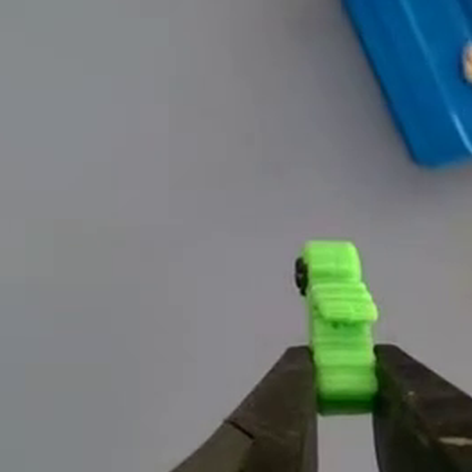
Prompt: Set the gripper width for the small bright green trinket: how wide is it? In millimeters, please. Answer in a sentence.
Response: From the image, the width of the small bright green trinket is estimated at 12 millimetres.

